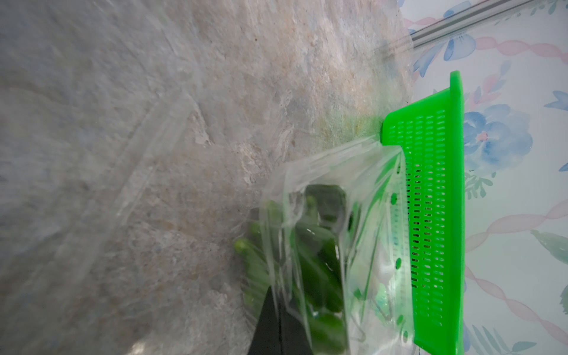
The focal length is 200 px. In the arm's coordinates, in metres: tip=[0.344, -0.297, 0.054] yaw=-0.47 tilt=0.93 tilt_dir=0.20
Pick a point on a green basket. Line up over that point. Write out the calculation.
Green basket: at (424, 127)
Spot straight below the gripper: (233, 270)
Offset right in the picture ≈ 0.248 m
Offset up in the picture ≈ 0.125 m
Picture right, in the arm's axes = (cos(yaw), sin(yaw)) = (cos(-0.47), sin(-0.47)) = (0.892, -0.453)
Picture up, in the arm's axes = (-sin(yaw), cos(yaw)) = (0.453, 0.892)
Move = offset right · picture right + offset up · picture up = 0.248 · (0.892, -0.453) + 0.125 · (0.453, 0.892) = (0.278, -0.001) m
Goal = tip + move = (0.344, -0.297) + (0.278, -0.001) = (0.622, -0.298) m
Distance to move = √(0.278² + (-0.001)²) = 0.278 m
Lined up to begin with (within 0.02 m)? 0.278 ≥ 0.02, so no
